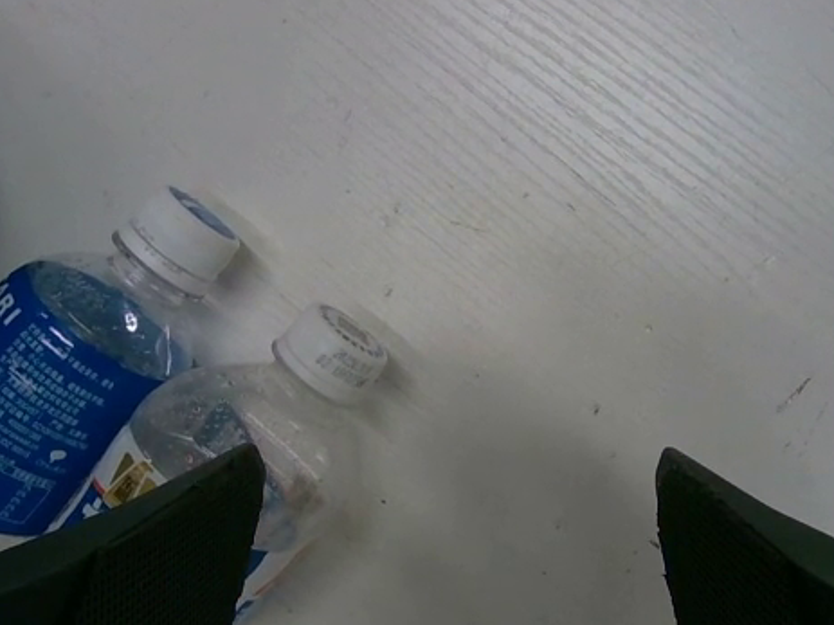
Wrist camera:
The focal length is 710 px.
If the next step is grabbing the bottle located at column 283, row 404, which way, right or left in the camera image, should the gripper head?
left

Would the NumPy slice img[:, :img.shape[1] // 2] include the bottle located at column 283, row 404?
yes

